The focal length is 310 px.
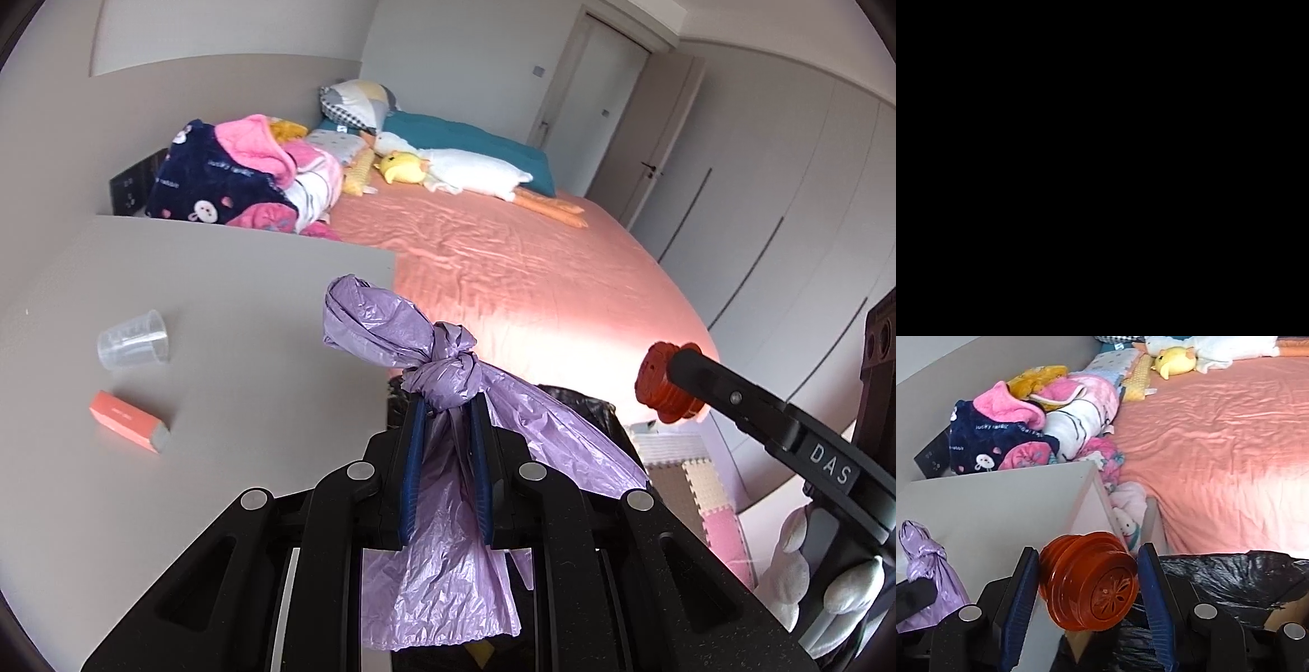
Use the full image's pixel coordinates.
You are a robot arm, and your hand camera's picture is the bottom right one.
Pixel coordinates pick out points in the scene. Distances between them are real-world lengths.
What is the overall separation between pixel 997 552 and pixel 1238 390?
110.5 centimetres

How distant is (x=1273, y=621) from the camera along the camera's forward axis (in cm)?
38.6

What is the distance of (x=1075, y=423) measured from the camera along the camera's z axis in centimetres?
84.0

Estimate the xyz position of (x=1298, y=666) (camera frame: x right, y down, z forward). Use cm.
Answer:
(4.6, 4.0, 5.4)

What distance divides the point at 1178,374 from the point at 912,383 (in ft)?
3.767

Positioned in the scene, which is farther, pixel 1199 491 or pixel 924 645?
pixel 1199 491

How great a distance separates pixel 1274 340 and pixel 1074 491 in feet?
4.634

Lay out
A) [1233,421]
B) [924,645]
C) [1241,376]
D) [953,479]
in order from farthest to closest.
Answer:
[1241,376] > [1233,421] > [953,479] > [924,645]

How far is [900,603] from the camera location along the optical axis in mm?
144

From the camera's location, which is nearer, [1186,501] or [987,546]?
[987,546]

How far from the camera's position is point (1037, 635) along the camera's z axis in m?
0.304

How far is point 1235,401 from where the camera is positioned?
1.016 m

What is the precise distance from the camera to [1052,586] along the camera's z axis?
11.0 cm

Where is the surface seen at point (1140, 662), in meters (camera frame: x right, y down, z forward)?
(0.064, 0.258, 0.446)

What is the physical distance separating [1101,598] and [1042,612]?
0.224m

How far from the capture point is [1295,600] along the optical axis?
335 millimetres

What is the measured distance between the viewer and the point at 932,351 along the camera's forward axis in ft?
2.231
